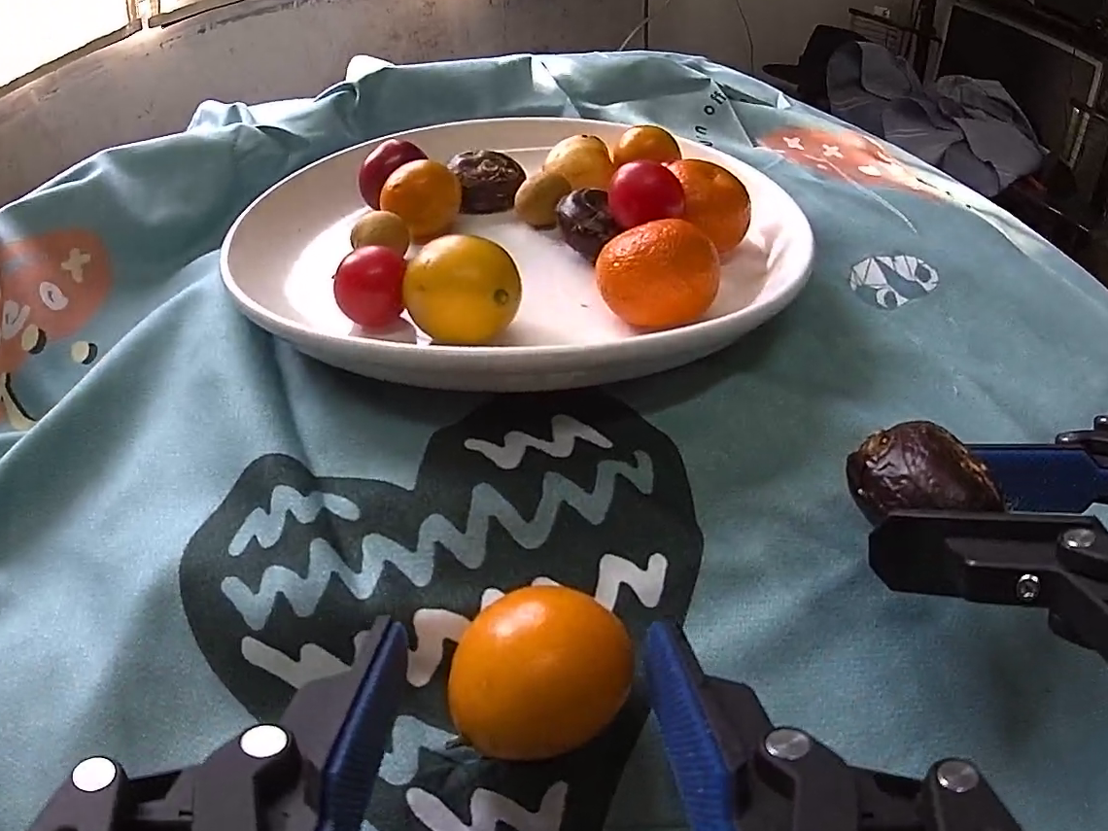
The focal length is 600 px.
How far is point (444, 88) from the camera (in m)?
0.348
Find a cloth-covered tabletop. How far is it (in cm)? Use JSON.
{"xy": [39, 540], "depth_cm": 15.6}
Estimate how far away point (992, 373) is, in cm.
20.3
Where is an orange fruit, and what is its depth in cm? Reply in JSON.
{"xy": [541, 674], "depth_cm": 11.1}
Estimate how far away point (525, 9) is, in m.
0.852
